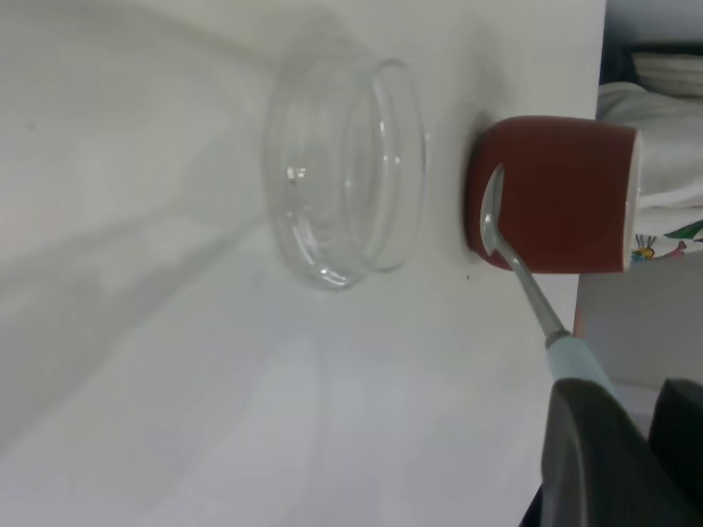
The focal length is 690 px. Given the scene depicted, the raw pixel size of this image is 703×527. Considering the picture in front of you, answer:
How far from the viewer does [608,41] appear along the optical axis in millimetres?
1240

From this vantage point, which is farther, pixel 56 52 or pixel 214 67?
pixel 214 67

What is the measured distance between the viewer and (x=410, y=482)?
0.37 meters

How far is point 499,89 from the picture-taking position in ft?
1.47

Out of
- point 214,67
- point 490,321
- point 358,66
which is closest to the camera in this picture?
point 214,67

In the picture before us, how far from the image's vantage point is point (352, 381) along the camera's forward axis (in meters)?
0.29

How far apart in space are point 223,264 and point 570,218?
235mm

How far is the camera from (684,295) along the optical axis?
152.0cm

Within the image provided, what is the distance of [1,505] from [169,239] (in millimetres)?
71

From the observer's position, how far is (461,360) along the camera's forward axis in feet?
1.43

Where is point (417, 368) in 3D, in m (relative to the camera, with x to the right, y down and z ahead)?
(0.034, 0.055, 0.361)

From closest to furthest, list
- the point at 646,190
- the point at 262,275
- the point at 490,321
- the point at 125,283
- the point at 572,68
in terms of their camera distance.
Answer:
the point at 125,283, the point at 262,275, the point at 490,321, the point at 572,68, the point at 646,190

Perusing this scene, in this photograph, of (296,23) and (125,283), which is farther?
(296,23)

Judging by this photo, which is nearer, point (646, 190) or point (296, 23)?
point (296, 23)

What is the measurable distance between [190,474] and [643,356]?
1597mm

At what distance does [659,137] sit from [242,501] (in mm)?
1133

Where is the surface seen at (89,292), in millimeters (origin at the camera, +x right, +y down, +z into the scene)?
(-58, 6, 157)

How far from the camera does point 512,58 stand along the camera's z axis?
472 millimetres

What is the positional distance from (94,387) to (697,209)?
1.27 metres

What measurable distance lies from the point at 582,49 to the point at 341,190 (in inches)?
21.62

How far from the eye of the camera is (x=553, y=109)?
62.4 cm

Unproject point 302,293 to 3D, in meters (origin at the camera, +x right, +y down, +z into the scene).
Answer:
(-0.017, 0.011, 0.244)

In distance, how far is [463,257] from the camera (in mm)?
417
